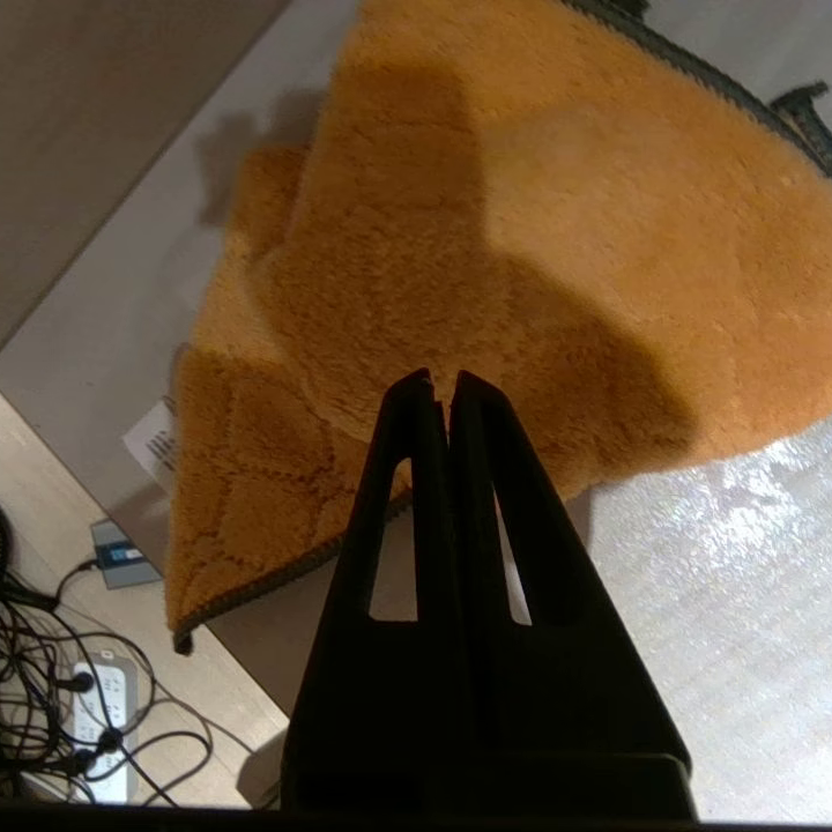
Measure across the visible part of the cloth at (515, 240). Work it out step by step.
Real size: about 18.2 cm
Endpoints: (180, 356), (827, 133)
Size in pixels = sqrt((827 - 180)^2 + (356 - 133)^2) = 684 px
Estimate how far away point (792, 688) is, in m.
0.214
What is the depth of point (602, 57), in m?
0.156
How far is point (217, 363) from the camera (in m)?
0.210
